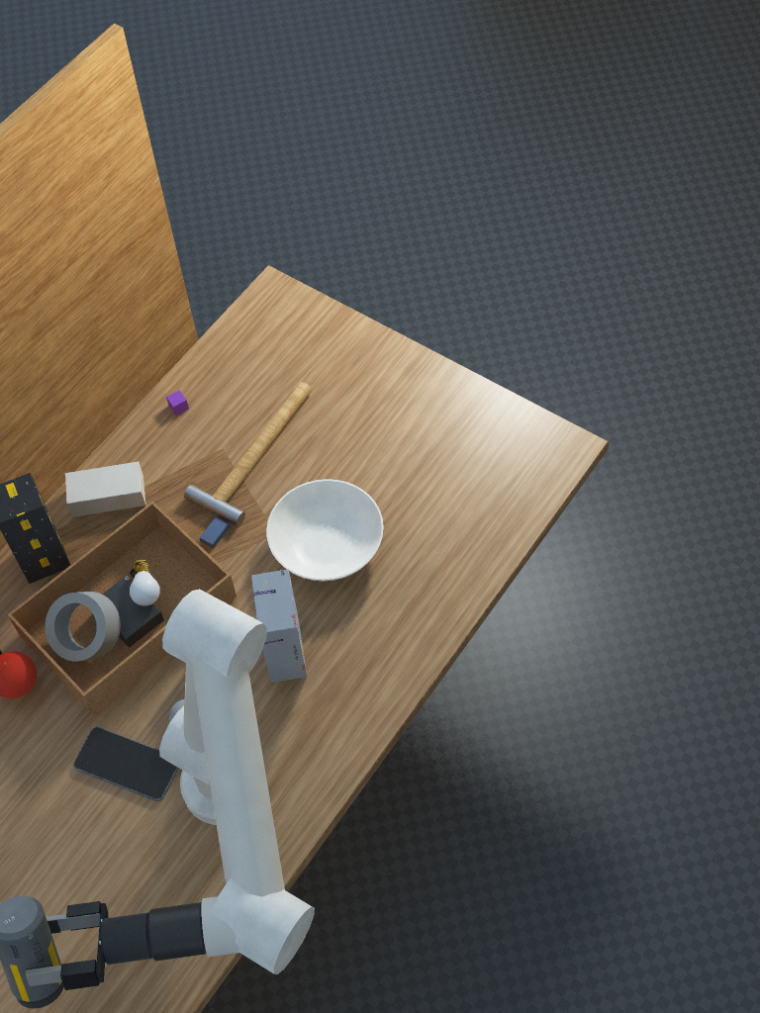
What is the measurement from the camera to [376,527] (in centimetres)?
234.7

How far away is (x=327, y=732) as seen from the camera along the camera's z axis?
7.209ft

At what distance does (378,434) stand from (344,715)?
1.761ft

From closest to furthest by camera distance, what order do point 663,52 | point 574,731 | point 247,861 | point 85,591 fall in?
1. point 247,861
2. point 85,591
3. point 574,731
4. point 663,52

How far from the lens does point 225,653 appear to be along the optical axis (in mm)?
1803

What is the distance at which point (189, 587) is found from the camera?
2339mm

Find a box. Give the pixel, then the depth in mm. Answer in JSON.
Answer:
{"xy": [105, 489], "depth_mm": 2397}

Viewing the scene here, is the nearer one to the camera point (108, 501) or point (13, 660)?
point (13, 660)

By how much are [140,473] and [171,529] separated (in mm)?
132

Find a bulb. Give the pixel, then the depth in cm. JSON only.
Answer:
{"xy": [143, 585], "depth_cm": 225.3}

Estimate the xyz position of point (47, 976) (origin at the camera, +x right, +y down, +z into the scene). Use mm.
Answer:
(-411, 581, 1733)

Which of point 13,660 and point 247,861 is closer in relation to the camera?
point 247,861

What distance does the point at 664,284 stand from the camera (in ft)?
11.30

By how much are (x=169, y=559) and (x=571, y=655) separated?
0.97 metres

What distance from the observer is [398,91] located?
12.581ft

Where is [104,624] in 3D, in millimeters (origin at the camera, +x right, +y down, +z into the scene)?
(-434, 186, 2214)

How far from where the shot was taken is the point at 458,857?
271.9 centimetres

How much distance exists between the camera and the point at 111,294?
9.129ft

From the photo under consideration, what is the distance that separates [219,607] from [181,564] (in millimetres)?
540
